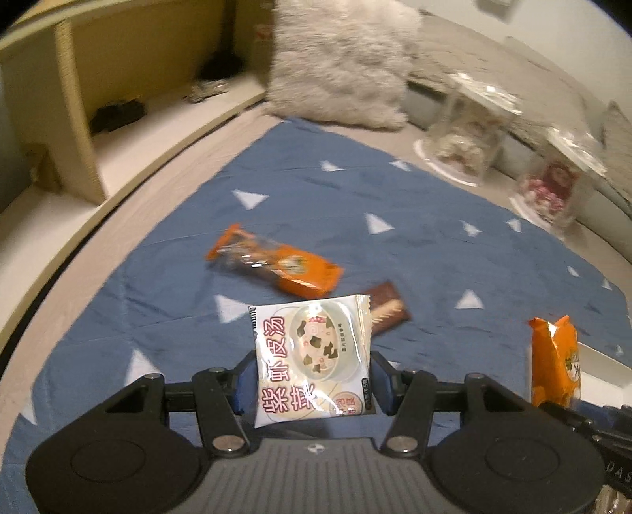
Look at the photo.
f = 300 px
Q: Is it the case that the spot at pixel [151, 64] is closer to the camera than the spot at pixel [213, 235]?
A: No
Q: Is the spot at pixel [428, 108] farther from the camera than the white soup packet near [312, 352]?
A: Yes
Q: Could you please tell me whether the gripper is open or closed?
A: Partly closed, around an item
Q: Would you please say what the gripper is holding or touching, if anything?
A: The gripper is holding a white packet with reddish writing and a round picture on it.
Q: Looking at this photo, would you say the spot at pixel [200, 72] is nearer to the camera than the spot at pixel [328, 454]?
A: No
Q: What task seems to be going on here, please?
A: Picking up and moving small packets
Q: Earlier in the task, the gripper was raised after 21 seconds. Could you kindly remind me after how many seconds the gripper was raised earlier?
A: The gripper was raised after 21 seconds.
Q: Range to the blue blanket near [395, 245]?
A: About 15.6 inches
